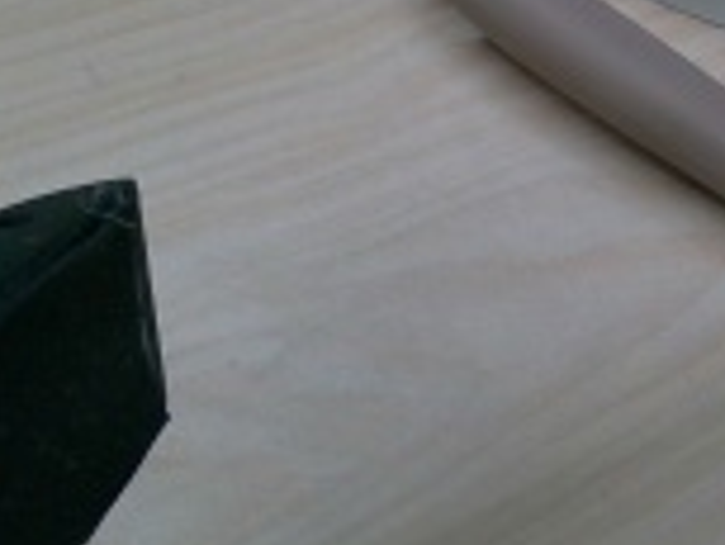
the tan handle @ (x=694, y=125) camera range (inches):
7.4
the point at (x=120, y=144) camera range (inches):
8.4
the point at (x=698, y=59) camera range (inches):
8.4
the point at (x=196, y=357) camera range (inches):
7.6
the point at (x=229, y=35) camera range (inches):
8.8
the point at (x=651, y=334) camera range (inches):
7.4
